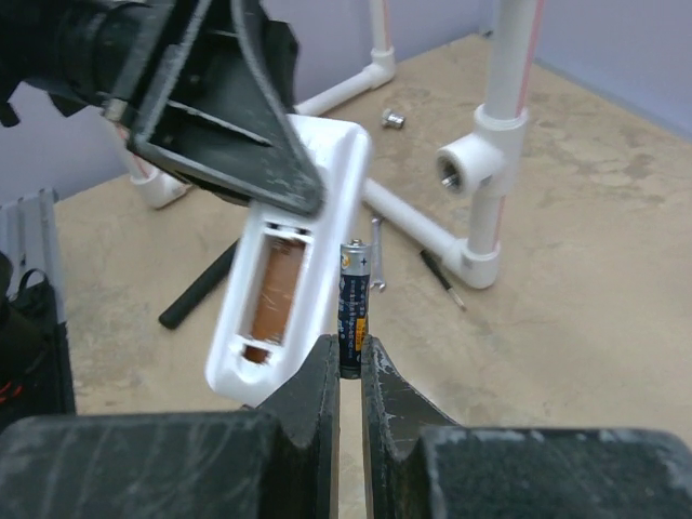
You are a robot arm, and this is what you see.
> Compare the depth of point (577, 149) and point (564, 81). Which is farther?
Point (564, 81).
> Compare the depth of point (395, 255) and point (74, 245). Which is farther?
Point (74, 245).
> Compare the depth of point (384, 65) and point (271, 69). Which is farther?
Point (384, 65).
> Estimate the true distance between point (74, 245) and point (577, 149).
61.7 cm.
